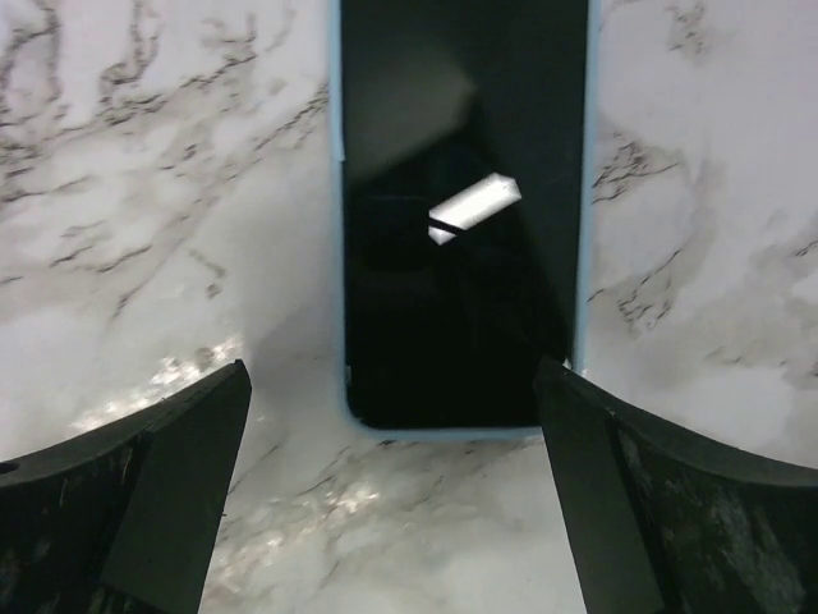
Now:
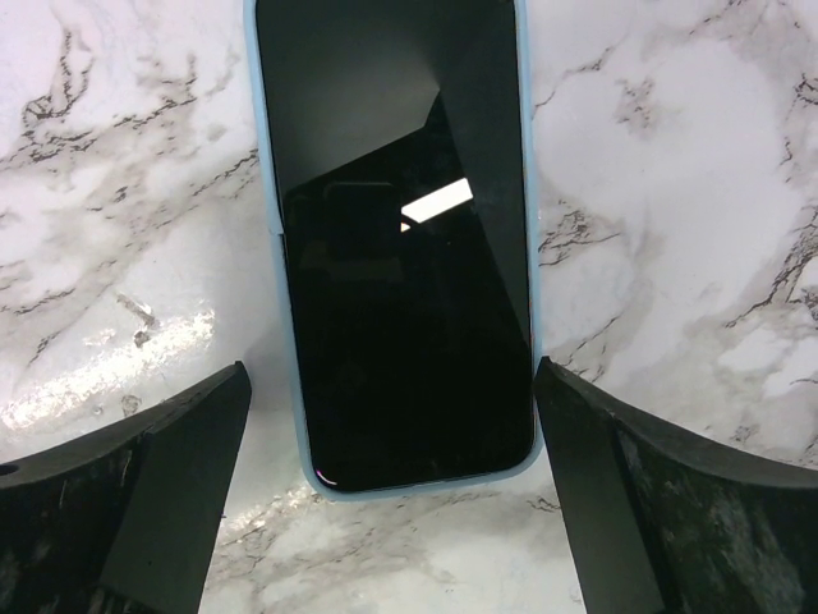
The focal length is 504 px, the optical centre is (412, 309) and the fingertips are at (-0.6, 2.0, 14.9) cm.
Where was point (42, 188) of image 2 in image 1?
[119, 151]
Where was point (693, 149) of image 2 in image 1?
[750, 70]
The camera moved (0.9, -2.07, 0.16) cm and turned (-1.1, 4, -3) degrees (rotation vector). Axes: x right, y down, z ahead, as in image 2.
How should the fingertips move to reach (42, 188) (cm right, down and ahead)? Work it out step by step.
Match in image 1: (119, 151)
Lens distortion: small
Corrected for the turn = (119, 151) rotated by (1.1, -4, 3) degrees = (77, 116)
Parallax in y = 116 - 188 = -72 px
Pixels from centre = 116 - 309 = -193 px
Depth = (focal length · move down - pixels from centre · move ahead) / parallax = (504 · (-2.07) - (-193) · 0.16) / (-72) = (-1043.28 - (-30.88)) / (-72) = -1012.4 / (-72) = 14.1 cm
Right of the camera = (x - centre x) · depth / focal length = (42 - 412) · 14.1 / 504 = -10.4 cm
Down from the camera = (y - centre y) · depth / focal length = (188 - 309) · 14.1 / 504 = -3.4 cm
From the fingertips = (right, down, depth) - fingertips = (-10.4, -3.4, 14.1) - (-0.6, 2.0, 14.9) = (-9.8, -5.4, -0.8) cm
Would the fingertips close on that exact spot? no
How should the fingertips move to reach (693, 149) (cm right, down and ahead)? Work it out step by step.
Match in image 1: (750, 70)
Lens distortion: small
Corrected for the turn = (750, 70) rotated by (1.1, -4, 3) degrees = (715, 85)
Parallax in y = 85 - 149 = -64 px
Pixels from centre = 85 - 309 = -224 px
Depth = (focal length · move down - pixels from centre · move ahead) / parallax = (504 · (-2.07) - (-224) · 0.16) / (-64) = (-1043.28 - (-35.84)) / (-64) = -1007.44 / (-64) = 15.7 cm
Right of the camera = (x - centre x) · depth / focal length = (693 - 412) · 15.7 / 504 = 8.8 cm
Down from the camera = (y - centre y) · depth / focal length = (149 - 309) · 15.7 / 504 = -5.0 cm
From the fingertips = (right, down, depth) - fingertips = (8.8, -5.0, 15.7) - (-0.6, 2.0, 14.9) = (9.4, -7.0, 0.8) cm
Would the fingertips close on that exact spot? no
